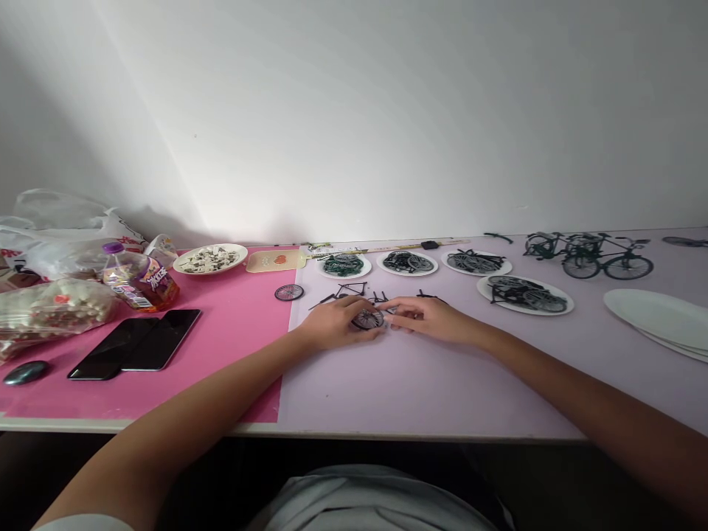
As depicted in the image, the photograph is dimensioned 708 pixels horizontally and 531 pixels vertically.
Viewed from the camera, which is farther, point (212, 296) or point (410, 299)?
point (212, 296)

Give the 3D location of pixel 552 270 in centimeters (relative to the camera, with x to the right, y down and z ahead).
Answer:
(45.9, 1.7, 66.1)

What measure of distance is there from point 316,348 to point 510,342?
25.9 centimetres

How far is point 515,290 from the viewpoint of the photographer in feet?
1.826

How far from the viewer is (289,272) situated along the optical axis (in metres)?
0.605

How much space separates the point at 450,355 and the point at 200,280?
1.935 feet

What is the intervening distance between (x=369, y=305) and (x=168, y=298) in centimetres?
43.5

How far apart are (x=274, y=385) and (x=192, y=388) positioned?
10.8cm

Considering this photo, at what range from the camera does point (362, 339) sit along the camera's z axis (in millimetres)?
388

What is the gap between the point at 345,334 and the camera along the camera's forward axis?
37.9cm

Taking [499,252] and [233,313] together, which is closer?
[233,313]

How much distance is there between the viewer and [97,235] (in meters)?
0.477

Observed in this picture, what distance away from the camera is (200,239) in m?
0.727

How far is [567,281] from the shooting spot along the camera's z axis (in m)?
0.617

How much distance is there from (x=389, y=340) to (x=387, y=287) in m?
0.188

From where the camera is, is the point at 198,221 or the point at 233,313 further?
the point at 198,221

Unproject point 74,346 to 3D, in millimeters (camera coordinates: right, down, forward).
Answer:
(-536, 210, 346)

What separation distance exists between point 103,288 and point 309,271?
47.7 cm

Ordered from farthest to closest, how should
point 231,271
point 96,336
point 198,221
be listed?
1. point 198,221
2. point 231,271
3. point 96,336

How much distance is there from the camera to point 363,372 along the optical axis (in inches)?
13.30

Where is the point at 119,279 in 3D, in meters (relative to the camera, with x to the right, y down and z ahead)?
(-0.441, 0.037, 0.358)

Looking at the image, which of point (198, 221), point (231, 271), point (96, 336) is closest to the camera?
point (96, 336)

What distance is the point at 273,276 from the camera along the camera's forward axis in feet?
1.924
